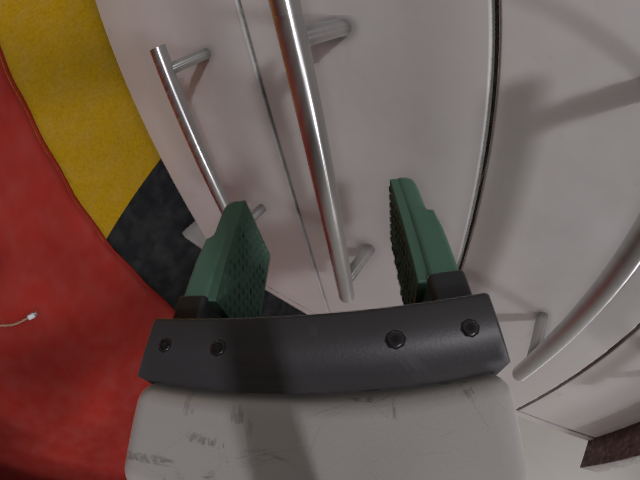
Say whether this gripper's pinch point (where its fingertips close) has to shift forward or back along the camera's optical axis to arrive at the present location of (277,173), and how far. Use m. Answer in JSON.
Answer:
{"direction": "forward", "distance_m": 0.102}

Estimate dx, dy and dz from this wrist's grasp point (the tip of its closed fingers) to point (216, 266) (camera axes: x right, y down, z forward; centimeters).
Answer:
(-3.8, 1.8, -3.5)

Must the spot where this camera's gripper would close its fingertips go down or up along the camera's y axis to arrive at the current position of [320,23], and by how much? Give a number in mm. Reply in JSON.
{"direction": "up", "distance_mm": 84}

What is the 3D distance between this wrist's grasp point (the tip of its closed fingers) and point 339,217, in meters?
0.028

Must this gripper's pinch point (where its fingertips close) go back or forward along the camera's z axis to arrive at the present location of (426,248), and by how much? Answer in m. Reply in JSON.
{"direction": "back", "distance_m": 0.048}

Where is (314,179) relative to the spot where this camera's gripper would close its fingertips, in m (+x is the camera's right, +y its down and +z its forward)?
(-0.004, -0.021, 0.008)

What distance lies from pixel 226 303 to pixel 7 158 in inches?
21.10

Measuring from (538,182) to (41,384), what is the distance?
85.8cm

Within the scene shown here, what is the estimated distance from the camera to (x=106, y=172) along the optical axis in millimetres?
433

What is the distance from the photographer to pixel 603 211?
0.088 metres

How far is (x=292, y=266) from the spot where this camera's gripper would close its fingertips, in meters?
0.222

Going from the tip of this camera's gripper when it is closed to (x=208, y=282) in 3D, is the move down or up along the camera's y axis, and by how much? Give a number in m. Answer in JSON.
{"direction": "down", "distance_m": 0.023}

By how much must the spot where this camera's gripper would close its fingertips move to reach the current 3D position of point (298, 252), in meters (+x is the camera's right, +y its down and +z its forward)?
(-0.025, 0.022, 0.179)

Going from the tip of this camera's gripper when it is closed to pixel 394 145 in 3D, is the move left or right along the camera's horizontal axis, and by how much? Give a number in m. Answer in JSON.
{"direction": "right", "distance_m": 0.039}

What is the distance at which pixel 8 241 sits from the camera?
0.291 meters

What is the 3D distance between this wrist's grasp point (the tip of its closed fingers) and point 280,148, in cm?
10.7

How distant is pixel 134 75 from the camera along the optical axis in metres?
0.267

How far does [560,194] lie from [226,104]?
9.29 inches

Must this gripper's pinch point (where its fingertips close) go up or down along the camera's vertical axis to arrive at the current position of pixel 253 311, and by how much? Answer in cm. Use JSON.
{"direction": "down", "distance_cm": 3.8}

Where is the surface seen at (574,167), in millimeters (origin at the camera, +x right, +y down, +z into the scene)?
(113, -32, 89)
